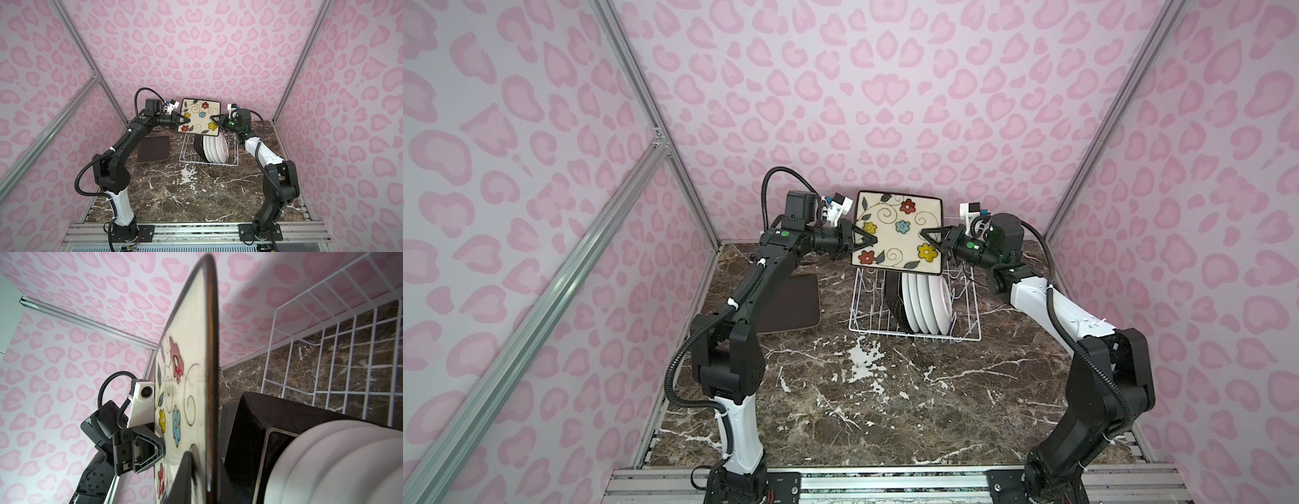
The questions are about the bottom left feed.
From the camera, how far is the plate near x=191, y=382? Measure in cm. Round it. Leave out the unit. Answer: 9
Move the end effector until it points at the plate near x=191, y=382 — how far in each direction, sideways and vertical? Measure in cm. Round it. Leave out the unit. Positive means left and up. Answer: (1, 5)
